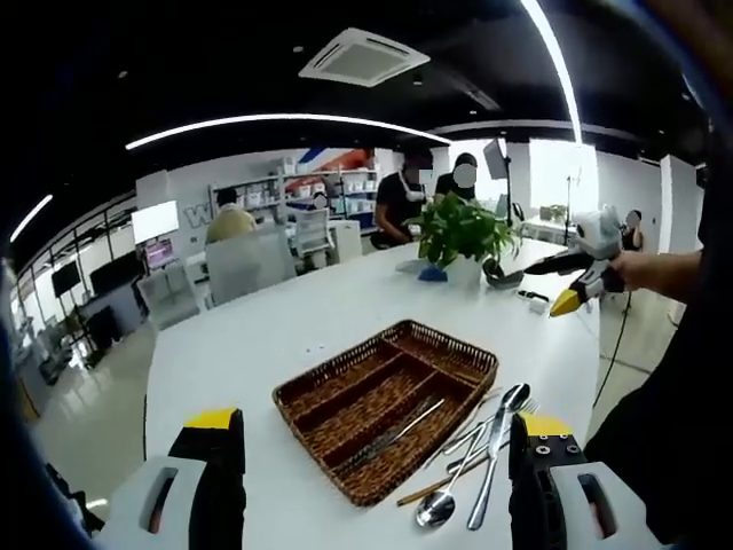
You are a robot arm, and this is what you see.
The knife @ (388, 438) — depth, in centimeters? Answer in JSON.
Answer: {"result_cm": 33}
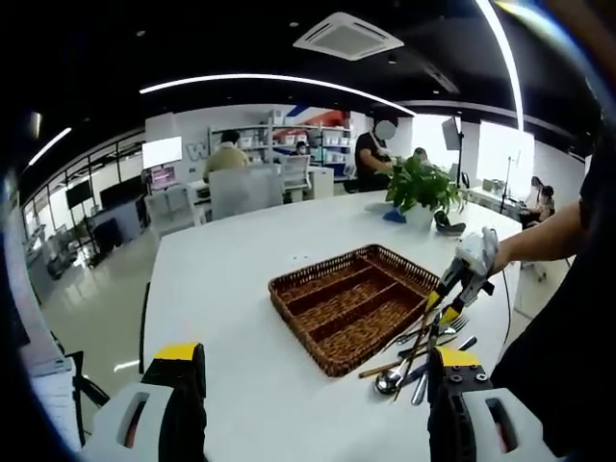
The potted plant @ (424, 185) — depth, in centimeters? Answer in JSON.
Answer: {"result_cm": 72}
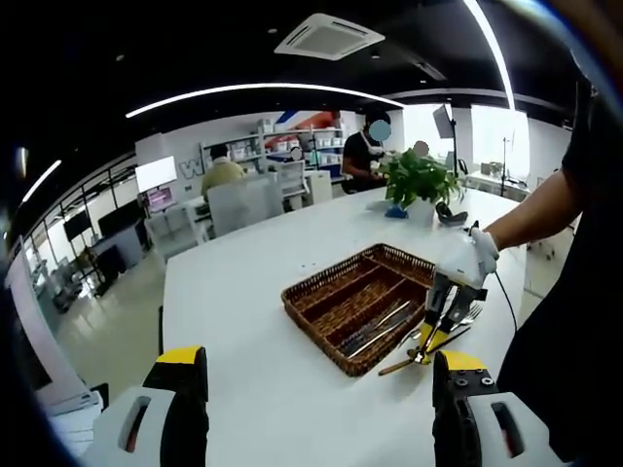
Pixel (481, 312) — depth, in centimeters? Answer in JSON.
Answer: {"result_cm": 37}
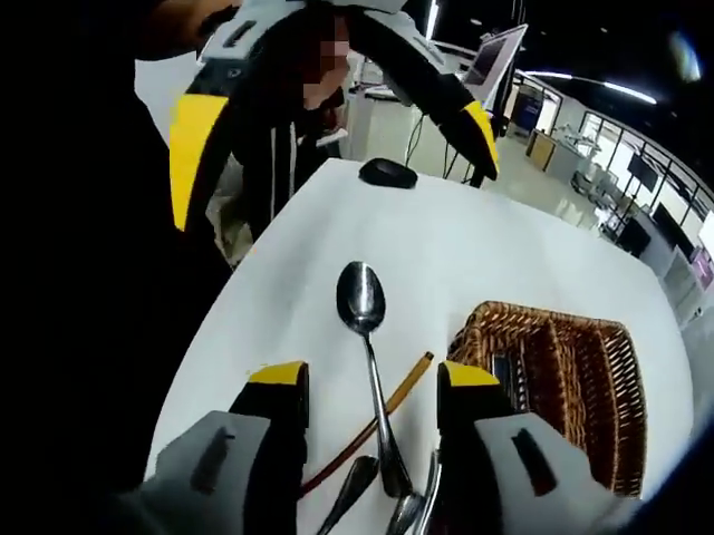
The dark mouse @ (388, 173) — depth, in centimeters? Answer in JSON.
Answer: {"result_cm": 37}
